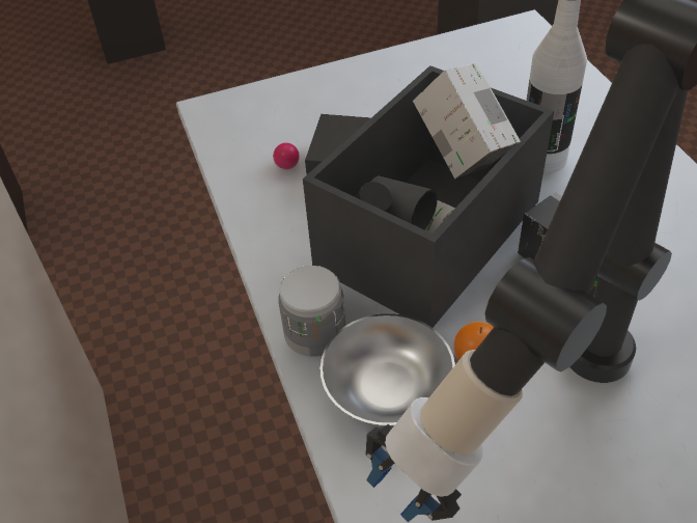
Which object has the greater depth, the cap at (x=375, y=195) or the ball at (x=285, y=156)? the ball
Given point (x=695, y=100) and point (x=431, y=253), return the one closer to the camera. point (x=431, y=253)
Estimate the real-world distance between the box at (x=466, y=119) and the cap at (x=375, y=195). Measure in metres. roughly 0.151 m
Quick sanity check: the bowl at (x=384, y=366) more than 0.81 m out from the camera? yes
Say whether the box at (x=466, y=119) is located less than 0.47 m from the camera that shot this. no
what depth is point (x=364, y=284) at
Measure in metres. roughly 1.104 m
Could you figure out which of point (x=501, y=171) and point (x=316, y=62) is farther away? point (x=316, y=62)
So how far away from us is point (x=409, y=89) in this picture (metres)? roughly 1.155 m
